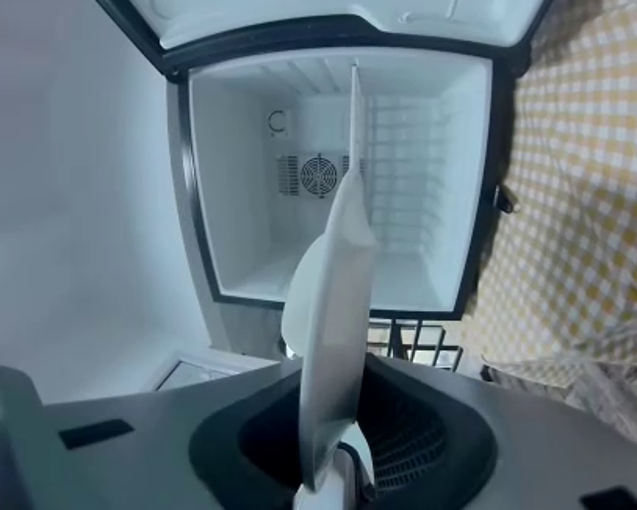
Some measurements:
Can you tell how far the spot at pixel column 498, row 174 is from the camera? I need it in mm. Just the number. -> 268
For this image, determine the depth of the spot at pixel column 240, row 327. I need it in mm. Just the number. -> 2250
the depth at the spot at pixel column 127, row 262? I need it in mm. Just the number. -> 1788
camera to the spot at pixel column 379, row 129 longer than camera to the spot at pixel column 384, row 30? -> Yes.
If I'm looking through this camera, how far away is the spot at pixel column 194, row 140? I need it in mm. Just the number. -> 319
